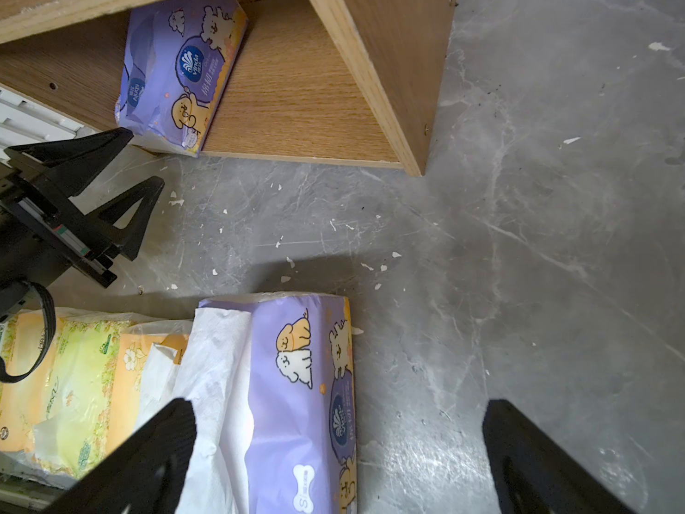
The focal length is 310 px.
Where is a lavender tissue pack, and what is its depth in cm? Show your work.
Location: (187, 31)
Edge pixels: (124, 59), (228, 75)
Span in the image = sqrt((228 - 124)^2 + (75 - 59)^2) = 105 px
Physical span: about 9.1 cm
Distance = focal length * physical span / span in the image = 310 * 9.1 / 105 = 26.9 cm
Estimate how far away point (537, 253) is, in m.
0.195
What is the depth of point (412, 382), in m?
0.211
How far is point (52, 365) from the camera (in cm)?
28.0
